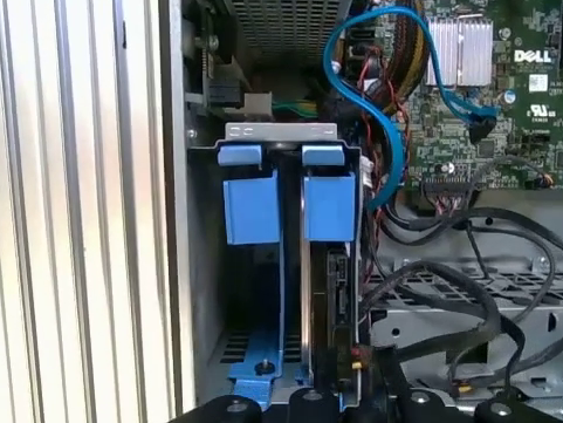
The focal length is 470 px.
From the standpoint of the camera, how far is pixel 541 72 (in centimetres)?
31.6

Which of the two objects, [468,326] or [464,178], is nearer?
[468,326]

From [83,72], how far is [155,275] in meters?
0.15

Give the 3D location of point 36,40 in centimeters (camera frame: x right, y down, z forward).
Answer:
(-17.0, -11.9, 33.7)

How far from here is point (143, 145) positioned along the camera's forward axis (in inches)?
13.57

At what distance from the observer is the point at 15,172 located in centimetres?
34.5

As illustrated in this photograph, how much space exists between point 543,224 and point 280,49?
0.23 metres

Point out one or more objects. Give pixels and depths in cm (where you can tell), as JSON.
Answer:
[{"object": "disk", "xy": [329, 291], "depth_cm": 19.8}, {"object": "black wire connector", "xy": [356, 363]}, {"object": "blue cable", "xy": [333, 61]}]

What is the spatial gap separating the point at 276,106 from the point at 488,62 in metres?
0.16

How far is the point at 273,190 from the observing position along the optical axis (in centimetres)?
19.0

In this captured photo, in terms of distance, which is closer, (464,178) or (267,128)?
(267,128)

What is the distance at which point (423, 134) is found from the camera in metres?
0.32

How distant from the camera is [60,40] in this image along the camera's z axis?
0.34m

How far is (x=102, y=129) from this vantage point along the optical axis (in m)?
0.34

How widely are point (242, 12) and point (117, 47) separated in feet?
0.55

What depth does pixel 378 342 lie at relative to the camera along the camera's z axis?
0.25 m

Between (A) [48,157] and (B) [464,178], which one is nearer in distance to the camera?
(B) [464,178]

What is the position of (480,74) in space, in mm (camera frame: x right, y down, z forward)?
(137, -94, 310)
